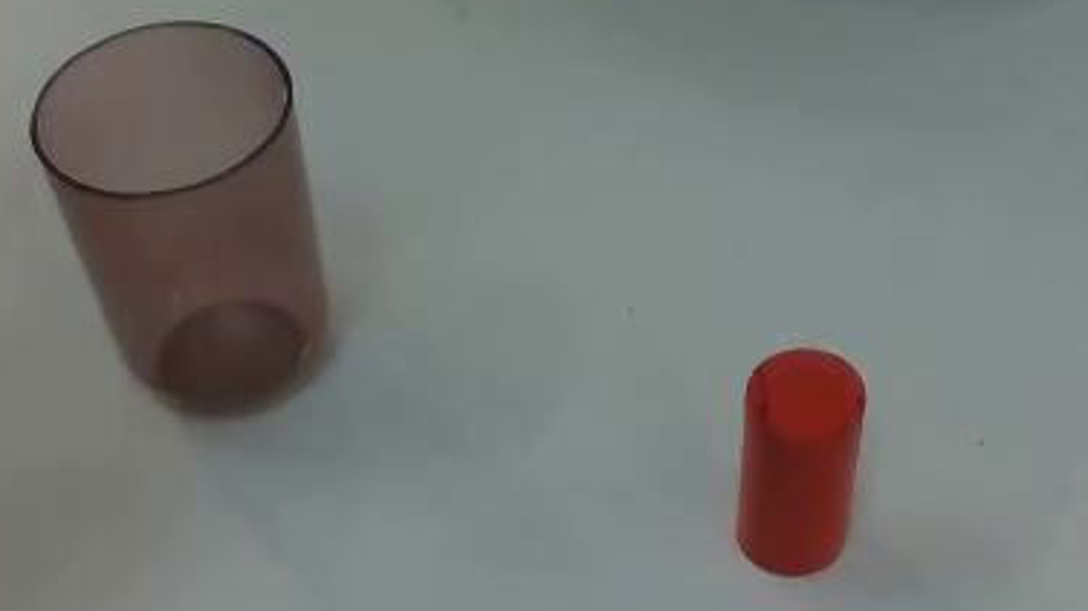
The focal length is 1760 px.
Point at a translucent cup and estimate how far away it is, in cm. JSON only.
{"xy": [163, 128], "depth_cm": 49.9}
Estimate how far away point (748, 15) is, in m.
0.620
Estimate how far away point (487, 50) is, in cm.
61.7
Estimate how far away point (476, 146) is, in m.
0.585
